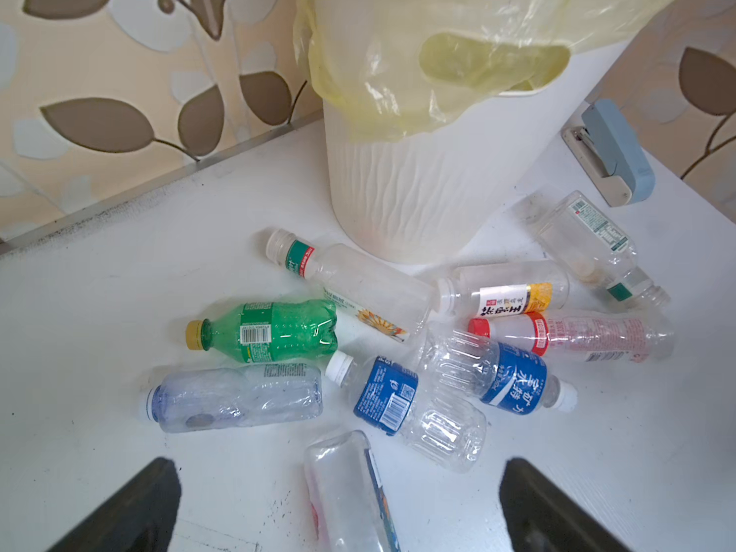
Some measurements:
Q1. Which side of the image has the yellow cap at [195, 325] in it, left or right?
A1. left

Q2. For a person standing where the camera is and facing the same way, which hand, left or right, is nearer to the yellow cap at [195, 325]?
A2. left

